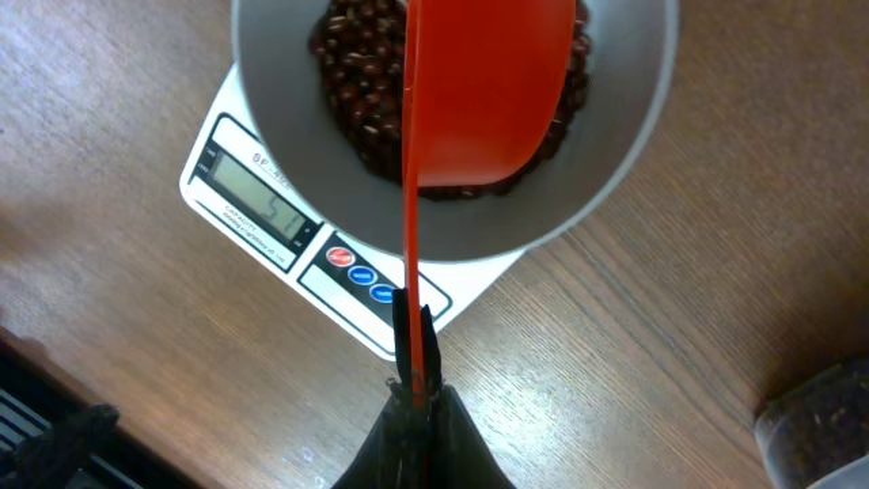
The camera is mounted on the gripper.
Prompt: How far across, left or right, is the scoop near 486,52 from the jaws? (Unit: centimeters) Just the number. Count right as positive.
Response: 1.1

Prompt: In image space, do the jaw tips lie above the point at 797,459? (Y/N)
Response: Y

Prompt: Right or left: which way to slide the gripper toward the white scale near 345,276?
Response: left

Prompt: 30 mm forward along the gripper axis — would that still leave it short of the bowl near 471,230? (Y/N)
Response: Y

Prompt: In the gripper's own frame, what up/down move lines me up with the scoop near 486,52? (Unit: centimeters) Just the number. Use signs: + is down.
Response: -6.9

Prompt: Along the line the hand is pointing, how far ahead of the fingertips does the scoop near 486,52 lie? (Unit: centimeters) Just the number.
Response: 2.2

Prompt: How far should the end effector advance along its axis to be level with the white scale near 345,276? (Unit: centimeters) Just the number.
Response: 12.9

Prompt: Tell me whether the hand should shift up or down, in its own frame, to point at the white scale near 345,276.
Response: down

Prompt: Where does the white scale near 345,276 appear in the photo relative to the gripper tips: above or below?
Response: above

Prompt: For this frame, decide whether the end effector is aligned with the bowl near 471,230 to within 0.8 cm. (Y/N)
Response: N

